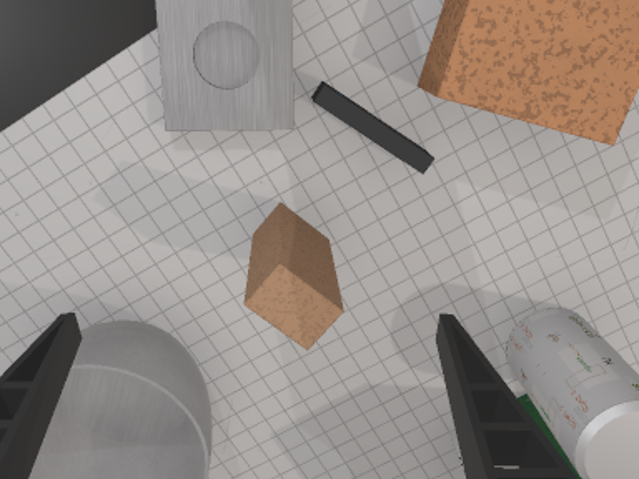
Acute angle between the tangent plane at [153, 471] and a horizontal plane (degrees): 74°
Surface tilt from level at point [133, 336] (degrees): 80°
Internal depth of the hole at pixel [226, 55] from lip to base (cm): 0.5 centimeters
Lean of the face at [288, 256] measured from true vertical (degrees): 0°
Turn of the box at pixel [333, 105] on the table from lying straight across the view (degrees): 34°
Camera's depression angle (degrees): 69°
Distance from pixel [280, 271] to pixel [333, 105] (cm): 11.9 centimeters
